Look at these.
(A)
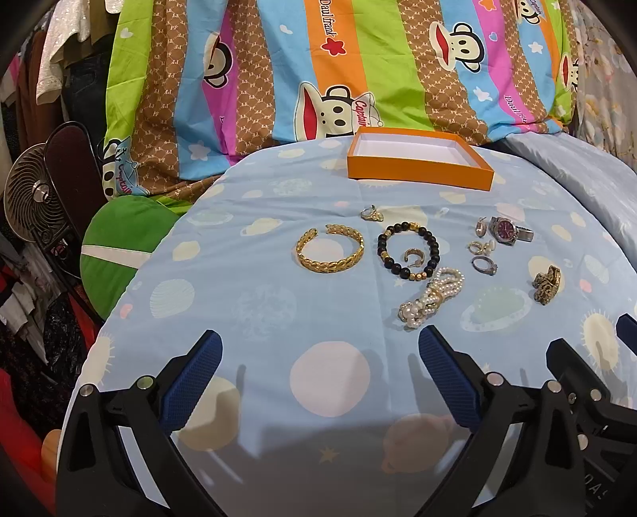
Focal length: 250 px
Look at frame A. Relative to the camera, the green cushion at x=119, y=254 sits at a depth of 37.2 centimeters.
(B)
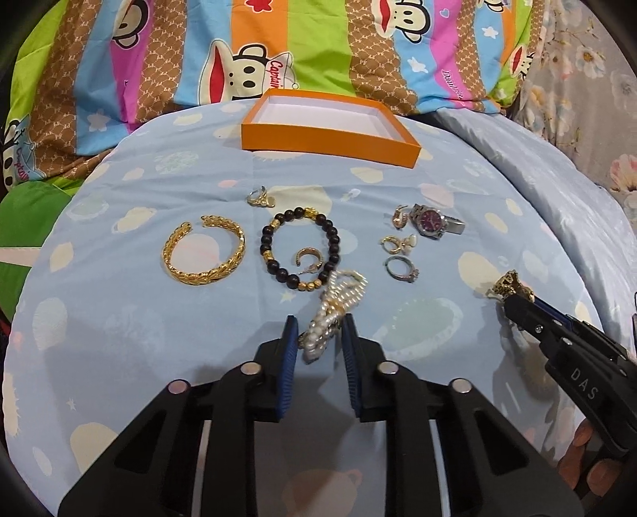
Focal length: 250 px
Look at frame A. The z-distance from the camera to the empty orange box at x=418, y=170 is 28.6 centimeters.
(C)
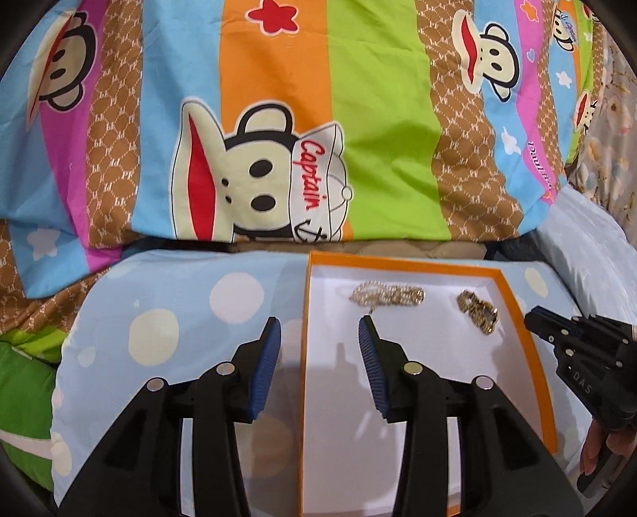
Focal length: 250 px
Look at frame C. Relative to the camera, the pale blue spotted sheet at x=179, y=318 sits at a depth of 17.5 centimeters.
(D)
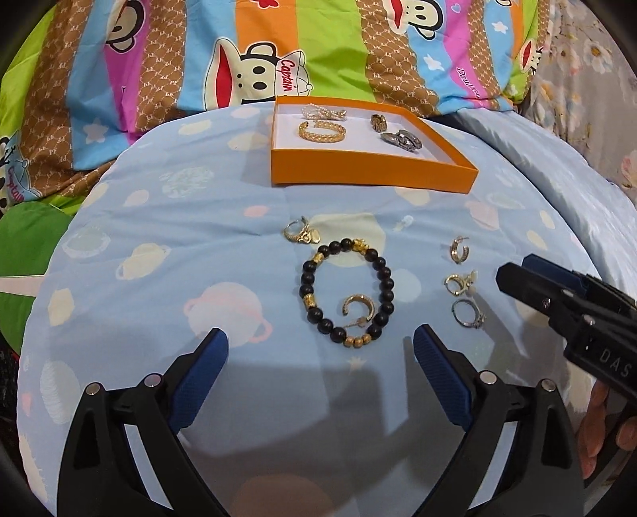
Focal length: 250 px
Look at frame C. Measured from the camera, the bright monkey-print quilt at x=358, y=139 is 26.5 centimeters away.
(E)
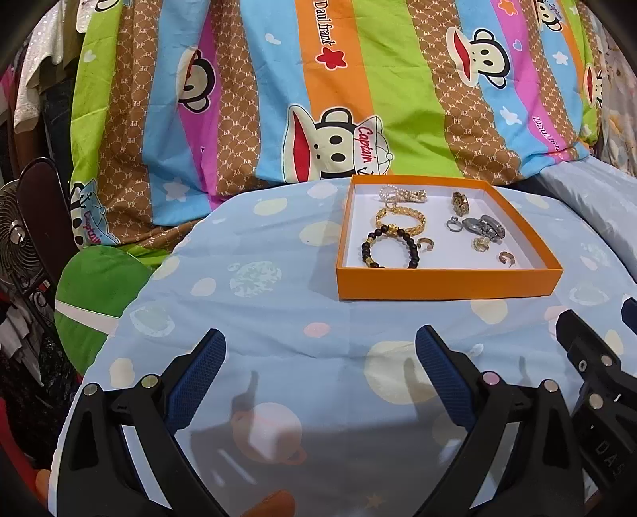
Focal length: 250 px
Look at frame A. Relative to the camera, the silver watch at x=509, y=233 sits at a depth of 18.9 centimeters.
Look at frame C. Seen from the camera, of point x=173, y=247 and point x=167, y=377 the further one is point x=173, y=247.
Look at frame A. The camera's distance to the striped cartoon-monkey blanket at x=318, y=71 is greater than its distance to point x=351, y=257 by 28.4 centimeters.
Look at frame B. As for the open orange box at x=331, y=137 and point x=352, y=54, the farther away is point x=352, y=54.
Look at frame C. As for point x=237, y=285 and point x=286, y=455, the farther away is point x=237, y=285.
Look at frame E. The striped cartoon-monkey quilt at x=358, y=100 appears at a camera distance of 41.5 centimeters.
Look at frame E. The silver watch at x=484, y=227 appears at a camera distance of 23.1 centimeters.
